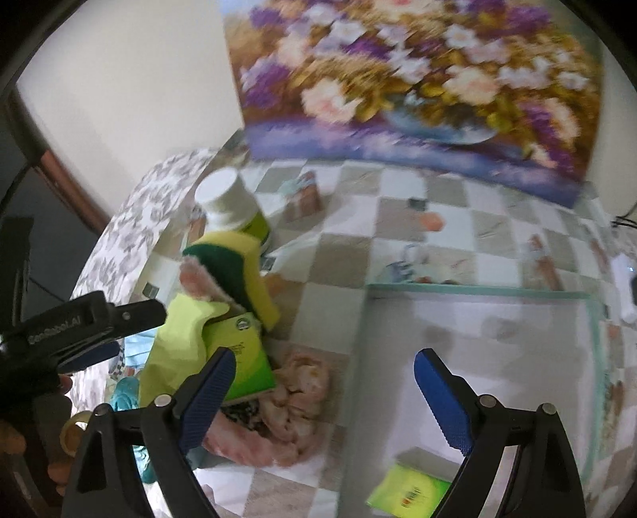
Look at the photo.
* **closest between the point at (131, 227) and the point at (277, 246):** point at (277, 246)
* **closest between the point at (379, 120) and the point at (229, 481):** point at (229, 481)
* **the point at (204, 304) depth (from camera) (mm):** 188
* **direct distance the point at (379, 120)–the point at (229, 481) (mm):** 475
* **sensor-to-point at (197, 464) distance (mm):** 173
* **depth of the point at (195, 469) (mm):** 170
